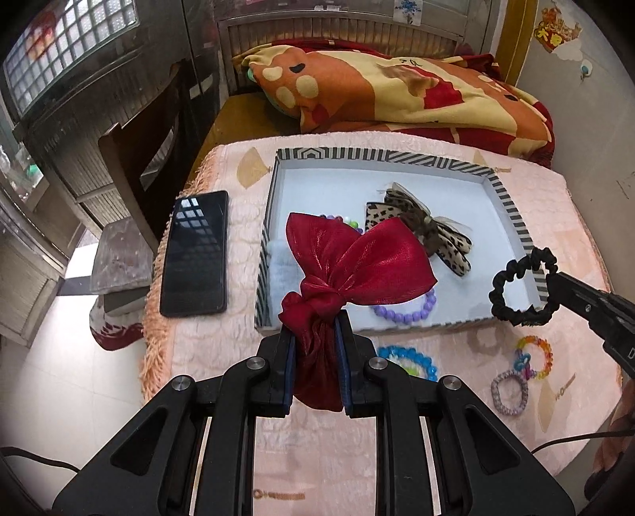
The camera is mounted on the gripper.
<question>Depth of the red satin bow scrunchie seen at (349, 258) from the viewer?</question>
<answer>~122 millimetres</answer>
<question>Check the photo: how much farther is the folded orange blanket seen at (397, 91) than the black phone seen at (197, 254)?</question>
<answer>~39 millimetres</answer>
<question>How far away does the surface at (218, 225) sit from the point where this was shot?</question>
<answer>~267 millimetres</answer>
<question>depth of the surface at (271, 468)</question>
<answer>~153 millimetres</answer>
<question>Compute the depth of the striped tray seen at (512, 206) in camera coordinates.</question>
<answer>~259 millimetres</answer>
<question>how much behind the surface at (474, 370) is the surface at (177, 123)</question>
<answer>~271 millimetres</answer>
